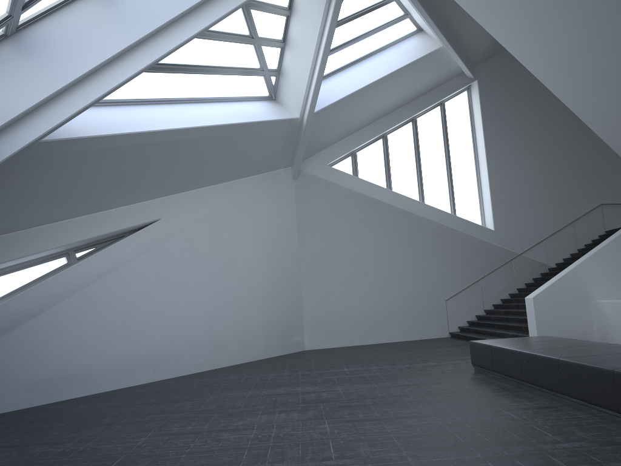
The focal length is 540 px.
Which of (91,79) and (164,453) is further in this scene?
(91,79)

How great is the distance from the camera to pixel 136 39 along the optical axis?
903 centimetres

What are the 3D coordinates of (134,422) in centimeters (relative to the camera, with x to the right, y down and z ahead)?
(-240, 258, 735)

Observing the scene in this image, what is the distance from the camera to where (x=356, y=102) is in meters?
17.5

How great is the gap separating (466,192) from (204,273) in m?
11.4

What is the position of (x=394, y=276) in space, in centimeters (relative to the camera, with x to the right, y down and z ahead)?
(288, 149, 1845)

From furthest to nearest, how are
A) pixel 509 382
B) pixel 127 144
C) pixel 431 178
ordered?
pixel 431 178, pixel 127 144, pixel 509 382

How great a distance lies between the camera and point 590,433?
5.27 metres

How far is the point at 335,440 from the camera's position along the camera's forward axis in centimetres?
564

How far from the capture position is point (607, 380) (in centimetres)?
559

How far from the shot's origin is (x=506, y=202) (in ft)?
66.5

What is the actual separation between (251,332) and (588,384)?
1012 centimetres

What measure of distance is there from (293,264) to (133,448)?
11.5 metres

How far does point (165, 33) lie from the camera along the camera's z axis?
373 inches

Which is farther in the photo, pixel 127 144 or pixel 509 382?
pixel 127 144

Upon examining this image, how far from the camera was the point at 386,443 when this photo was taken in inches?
213

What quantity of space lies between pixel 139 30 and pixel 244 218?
6929 mm

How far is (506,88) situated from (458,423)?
707 inches

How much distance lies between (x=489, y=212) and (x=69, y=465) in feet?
58.0

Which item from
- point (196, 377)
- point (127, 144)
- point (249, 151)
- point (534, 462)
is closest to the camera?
point (534, 462)

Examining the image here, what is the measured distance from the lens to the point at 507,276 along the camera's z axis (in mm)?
19797

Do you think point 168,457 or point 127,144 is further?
point 127,144

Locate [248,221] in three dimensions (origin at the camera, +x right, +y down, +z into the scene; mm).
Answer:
(-1776, -321, 15363)
